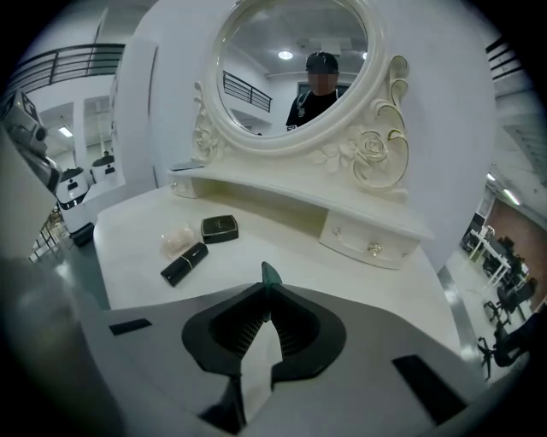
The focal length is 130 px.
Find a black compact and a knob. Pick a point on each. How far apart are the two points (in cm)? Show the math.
Black compact: pixel (220, 228), depth ~ 22.5 cm
Knob: pixel (373, 248), depth ~ 17.3 cm
Difference in the image plane ~ 25.9 cm
Depth difference = 22.5 - 17.3 = 5.2 cm
Total distance = sqrt(difference in the image plane**2 + depth difference**2) = sqrt(25.9**2 + 5.2**2) = 26.4 cm
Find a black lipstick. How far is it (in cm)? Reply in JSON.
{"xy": [184, 264], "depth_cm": 15.0}
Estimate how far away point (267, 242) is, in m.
0.23
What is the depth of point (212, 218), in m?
0.26
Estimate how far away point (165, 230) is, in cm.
23.4
